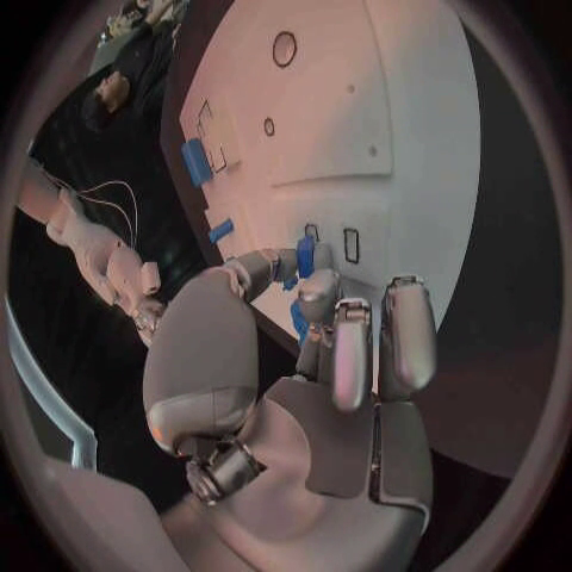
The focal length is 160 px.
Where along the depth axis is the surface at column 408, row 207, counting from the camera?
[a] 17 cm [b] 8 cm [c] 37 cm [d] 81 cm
b
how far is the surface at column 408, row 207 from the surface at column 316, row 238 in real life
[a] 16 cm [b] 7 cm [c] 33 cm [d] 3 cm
b
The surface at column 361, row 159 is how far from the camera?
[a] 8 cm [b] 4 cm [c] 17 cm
a
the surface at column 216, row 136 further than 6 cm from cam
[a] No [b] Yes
b
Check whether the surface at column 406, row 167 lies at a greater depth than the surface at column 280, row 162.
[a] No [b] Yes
a
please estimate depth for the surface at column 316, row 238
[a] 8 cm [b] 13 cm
b
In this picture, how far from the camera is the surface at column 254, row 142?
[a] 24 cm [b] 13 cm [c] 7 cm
b
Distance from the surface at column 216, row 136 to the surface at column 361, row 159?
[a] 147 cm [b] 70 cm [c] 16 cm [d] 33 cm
c
